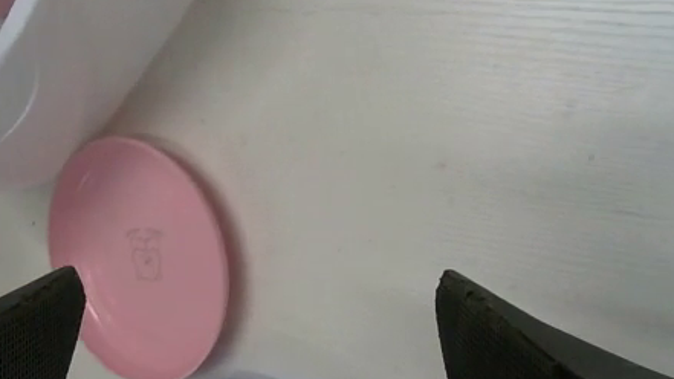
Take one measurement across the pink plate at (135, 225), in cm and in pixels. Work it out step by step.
Actual size ≈ 19.8 cm
Edge pixels: (93, 142), (189, 375)
Size in the image = √((189 − 93)² + (375 − 142)²) = 252 px
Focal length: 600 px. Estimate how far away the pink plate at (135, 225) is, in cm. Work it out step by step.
Distance = focal length × actual size ÷ size in the image = 600 × 19.8 ÷ 252 = 47.1 cm
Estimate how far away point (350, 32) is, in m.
0.360
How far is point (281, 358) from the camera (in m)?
0.428
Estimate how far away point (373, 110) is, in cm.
35.9
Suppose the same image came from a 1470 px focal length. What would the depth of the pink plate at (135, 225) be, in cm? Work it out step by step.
Distance = focal length × actual size ÷ size in the image = 1470 × 19.8 ÷ 252 = 115.5 cm
